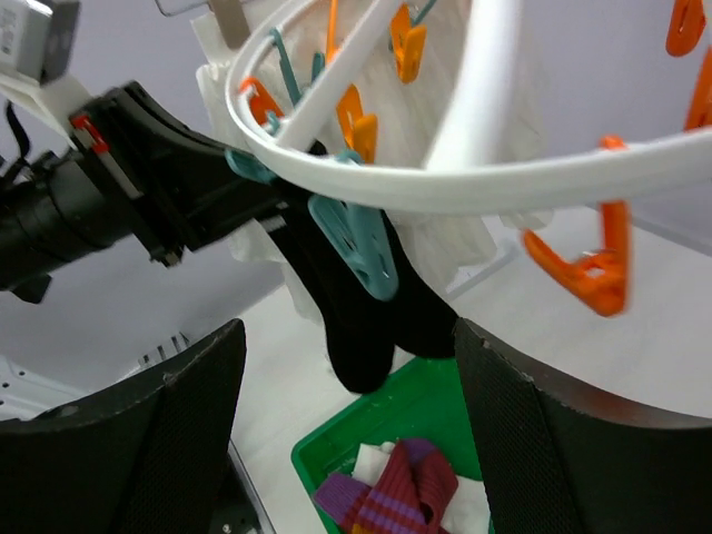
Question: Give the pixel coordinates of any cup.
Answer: Not in view

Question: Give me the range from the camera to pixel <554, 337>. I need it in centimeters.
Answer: 60.5

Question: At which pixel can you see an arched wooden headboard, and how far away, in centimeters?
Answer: Not in this picture

